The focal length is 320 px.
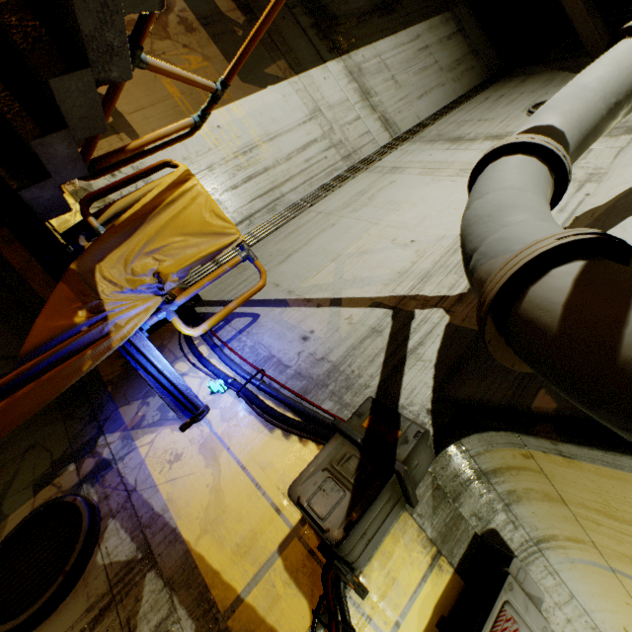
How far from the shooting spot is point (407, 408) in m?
2.36

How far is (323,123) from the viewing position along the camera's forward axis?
6.36 metres

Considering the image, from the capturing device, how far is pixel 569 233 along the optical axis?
4.05 feet

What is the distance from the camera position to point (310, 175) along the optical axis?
6070 millimetres

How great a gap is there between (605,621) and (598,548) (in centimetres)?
89

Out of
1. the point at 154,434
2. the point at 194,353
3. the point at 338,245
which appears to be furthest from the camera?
the point at 338,245

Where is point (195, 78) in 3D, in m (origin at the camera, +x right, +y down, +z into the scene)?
(-1.00, -1.96, 2.61)

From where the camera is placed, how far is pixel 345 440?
1.94 m

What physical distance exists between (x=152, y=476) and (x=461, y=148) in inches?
265

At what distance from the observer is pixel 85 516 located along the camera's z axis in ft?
7.59

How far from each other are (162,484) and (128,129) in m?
5.11

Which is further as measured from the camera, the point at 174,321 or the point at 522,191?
the point at 174,321

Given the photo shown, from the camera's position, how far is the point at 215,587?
1.86 metres

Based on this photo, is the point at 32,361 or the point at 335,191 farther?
the point at 335,191

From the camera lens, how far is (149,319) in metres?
2.91

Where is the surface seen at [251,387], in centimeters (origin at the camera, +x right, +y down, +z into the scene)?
(-60, 66, 292)

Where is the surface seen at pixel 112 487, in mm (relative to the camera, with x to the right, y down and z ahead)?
(-1640, 1378, 2541)

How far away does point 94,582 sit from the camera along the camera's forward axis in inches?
81.0

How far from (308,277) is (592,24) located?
7.97 metres

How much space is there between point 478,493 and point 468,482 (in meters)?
0.11

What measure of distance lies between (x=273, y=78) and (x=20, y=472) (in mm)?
7014

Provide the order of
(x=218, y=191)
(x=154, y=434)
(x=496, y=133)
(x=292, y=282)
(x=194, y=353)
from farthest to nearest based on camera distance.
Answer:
(x=496, y=133)
(x=218, y=191)
(x=292, y=282)
(x=194, y=353)
(x=154, y=434)

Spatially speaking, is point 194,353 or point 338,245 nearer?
point 194,353
